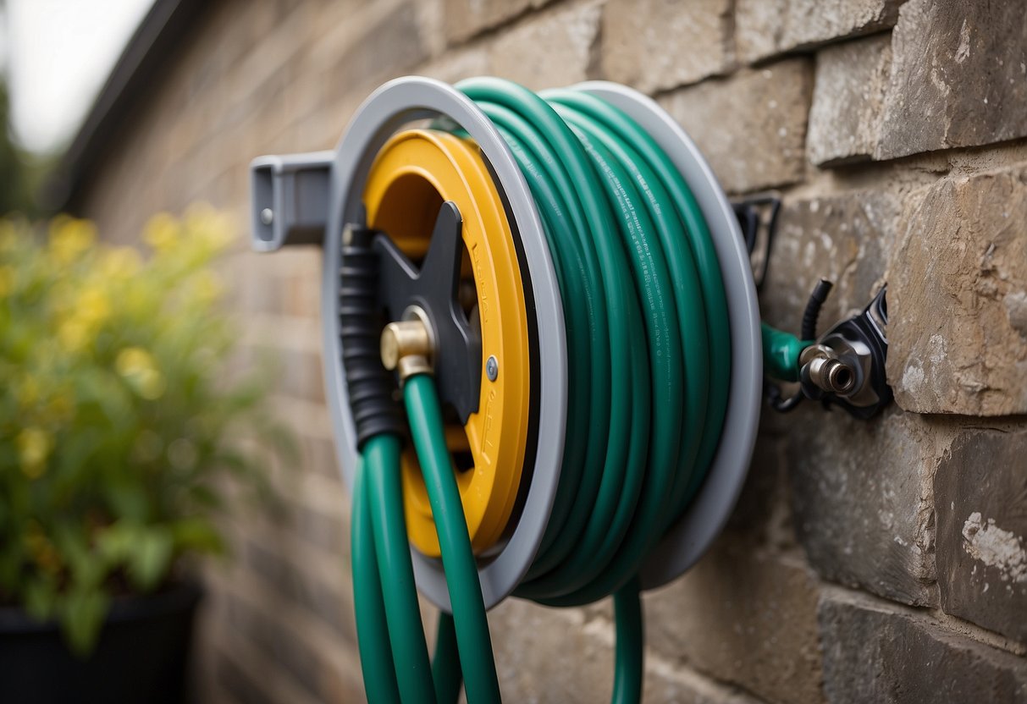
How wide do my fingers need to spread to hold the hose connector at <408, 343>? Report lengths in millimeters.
Around 29 millimeters

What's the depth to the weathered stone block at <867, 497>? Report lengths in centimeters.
Around 71.5 centimeters

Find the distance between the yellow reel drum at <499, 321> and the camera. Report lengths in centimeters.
Around 68.4 centimeters

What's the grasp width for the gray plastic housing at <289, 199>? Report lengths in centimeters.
Around 5.5 centimeters

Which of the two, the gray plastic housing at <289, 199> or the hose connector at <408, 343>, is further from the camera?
The gray plastic housing

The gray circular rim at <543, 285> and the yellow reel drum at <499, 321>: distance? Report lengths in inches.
Around 1.4 inches

